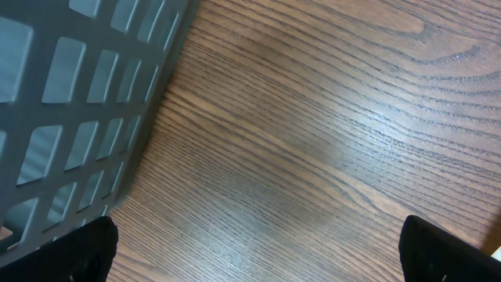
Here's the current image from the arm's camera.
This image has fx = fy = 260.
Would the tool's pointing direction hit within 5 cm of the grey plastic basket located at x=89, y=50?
Nope
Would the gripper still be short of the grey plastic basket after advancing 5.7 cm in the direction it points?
Nope
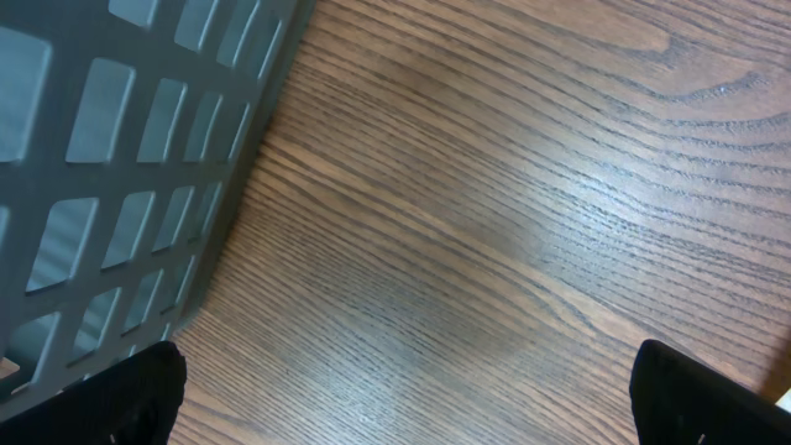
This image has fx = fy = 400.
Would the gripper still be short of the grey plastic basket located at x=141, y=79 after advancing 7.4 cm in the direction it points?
Nope
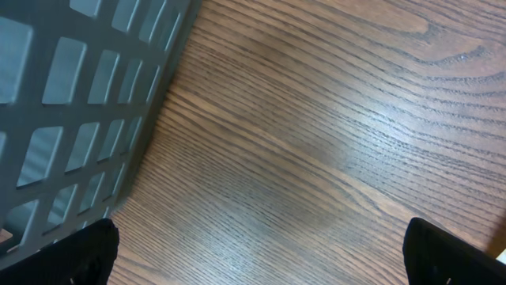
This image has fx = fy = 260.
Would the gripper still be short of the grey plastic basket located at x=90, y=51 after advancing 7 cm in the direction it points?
Nope
